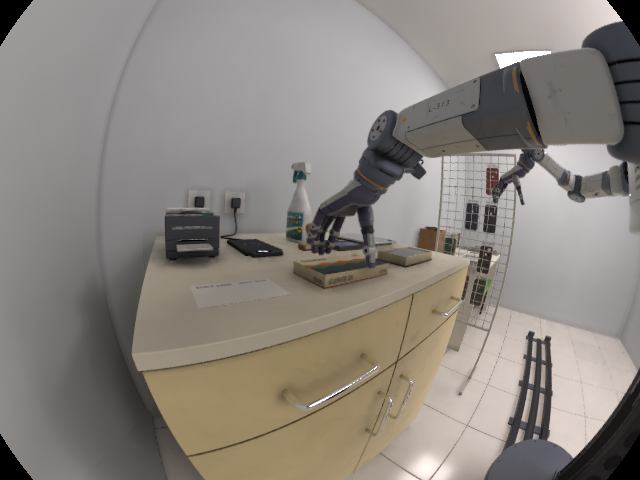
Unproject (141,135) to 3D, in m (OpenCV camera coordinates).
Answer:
(-0.613, -0.359, 0.544)

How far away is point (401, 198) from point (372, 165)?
4.340 feet

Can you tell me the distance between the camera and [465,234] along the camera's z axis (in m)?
2.602

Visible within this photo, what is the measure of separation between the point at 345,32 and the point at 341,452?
1.906 metres

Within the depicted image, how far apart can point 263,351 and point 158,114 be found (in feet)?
2.739

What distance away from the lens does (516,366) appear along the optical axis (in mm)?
1060

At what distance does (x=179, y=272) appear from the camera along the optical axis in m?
0.334

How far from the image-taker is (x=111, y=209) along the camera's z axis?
20.65 inches

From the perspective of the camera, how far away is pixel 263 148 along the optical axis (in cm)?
84.7

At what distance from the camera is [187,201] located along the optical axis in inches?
27.60

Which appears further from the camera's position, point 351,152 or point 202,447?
point 351,152

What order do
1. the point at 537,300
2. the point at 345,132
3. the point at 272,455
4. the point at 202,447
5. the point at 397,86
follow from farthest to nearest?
the point at 537,300 > the point at 397,86 > the point at 345,132 > the point at 272,455 > the point at 202,447

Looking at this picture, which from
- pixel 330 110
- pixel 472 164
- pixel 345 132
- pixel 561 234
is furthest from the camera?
pixel 472 164

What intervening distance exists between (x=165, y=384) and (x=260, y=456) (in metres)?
0.222

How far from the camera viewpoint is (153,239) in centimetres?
64.1

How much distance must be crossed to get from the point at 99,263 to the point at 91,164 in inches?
12.99

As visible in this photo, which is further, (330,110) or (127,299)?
(330,110)

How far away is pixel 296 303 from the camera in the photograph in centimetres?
27.5

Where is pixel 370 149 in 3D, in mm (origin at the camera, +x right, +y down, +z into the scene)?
(73, -131, 302)

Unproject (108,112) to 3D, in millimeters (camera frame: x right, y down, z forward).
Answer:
(-713, -430, 428)

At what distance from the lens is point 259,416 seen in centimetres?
21.4

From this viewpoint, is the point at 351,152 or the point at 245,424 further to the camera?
the point at 351,152

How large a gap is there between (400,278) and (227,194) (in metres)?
0.671
